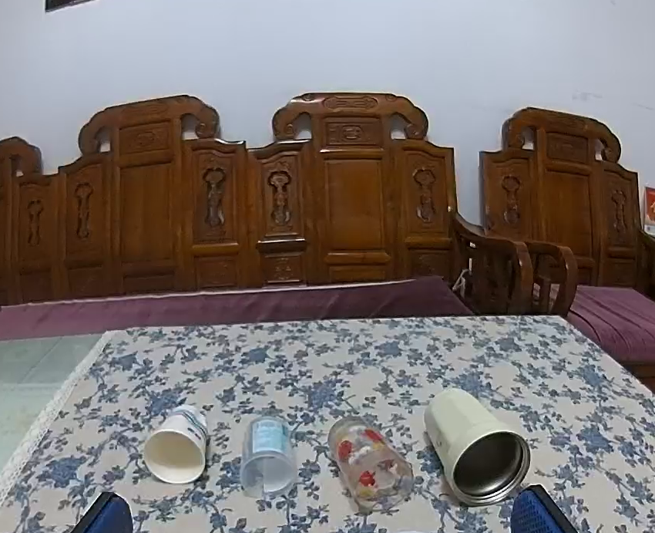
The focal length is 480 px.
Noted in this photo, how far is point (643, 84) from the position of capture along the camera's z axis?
5.181 feet

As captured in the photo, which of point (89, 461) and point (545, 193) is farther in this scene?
point (545, 193)

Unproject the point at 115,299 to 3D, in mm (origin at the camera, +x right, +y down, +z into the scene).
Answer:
(-720, 90, 1499)

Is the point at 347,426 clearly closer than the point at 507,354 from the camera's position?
Yes

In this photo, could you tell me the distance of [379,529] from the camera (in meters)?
0.41

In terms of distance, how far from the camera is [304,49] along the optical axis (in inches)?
61.18

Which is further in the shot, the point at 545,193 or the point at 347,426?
the point at 545,193

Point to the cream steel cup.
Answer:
[473, 453]

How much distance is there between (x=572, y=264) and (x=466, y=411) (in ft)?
2.42

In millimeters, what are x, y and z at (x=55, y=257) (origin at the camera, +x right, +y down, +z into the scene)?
(-1000, -75, 1551)

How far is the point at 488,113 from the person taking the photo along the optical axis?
161.6cm

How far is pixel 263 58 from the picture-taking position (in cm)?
155.2

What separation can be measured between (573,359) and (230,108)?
133.9 cm

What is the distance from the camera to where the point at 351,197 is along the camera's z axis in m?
1.59

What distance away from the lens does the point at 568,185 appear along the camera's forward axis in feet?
5.29

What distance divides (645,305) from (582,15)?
1.17m

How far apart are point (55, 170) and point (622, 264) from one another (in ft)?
7.22

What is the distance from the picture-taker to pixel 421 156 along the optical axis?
1.60m
